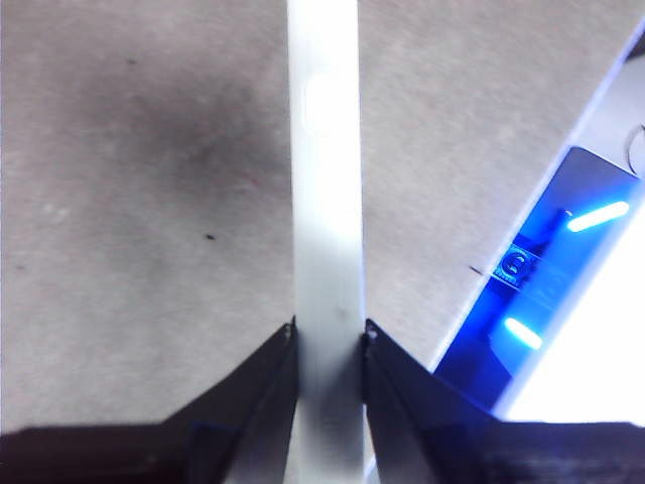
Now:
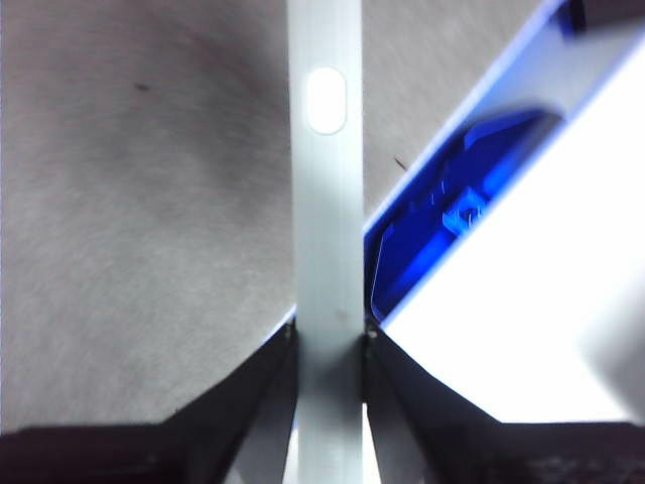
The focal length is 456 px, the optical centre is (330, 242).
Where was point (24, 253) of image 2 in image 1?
[110, 417]
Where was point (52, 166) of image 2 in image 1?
[128, 326]
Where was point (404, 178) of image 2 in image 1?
[478, 282]
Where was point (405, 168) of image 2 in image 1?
[477, 272]
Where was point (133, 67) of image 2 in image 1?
[195, 219]
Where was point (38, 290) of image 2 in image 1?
hidden
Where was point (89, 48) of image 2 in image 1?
[151, 209]
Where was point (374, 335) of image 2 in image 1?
on the gripper
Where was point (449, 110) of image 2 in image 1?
[511, 208]
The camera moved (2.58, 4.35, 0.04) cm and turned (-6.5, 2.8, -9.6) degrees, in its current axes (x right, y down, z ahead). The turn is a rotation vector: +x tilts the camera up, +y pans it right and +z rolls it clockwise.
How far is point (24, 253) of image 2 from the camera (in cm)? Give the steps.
Same point in image 1: (110, 417)
Lens distortion: small
With the camera's turn undone = (110, 417) rotated by (6.5, -2.8, 9.6) degrees = (68, 324)
Shift in y = 324 − 253 = 71 px
Pixels from centre = 324 − 242 = 82 px
Depth = (focal length × move down − pixels from centre × move ahead) / shift = (456 × 4.35 − 82 × 0.04) / 71 = (1983.6 − 3.28) / 71 = 1980.32 / 71 = 27.9 cm
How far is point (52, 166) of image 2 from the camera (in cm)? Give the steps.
Same point in image 1: (128, 326)
Lens distortion: small
With the camera's turn undone = (128, 326) rotated by (6.5, -2.8, 9.6) degrees = (96, 238)
Shift in y = 238 − 166 = 72 px
Pixels from centre = 238 − 242 = -4 px
Depth = (focal length × move down − pixels from centre × move ahead) / shift = (456 × 4.35 − (-4) × 0.04) / 72 = (1983.6 − (-0.16)) / 72 = 1983.76 / 72 = 27.6 cm
